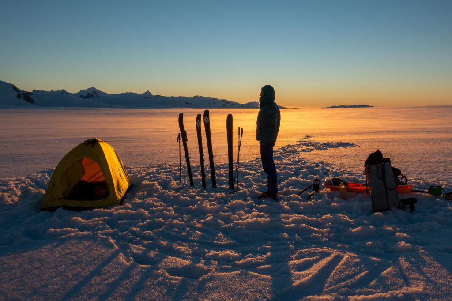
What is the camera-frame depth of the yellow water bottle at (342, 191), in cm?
541.8
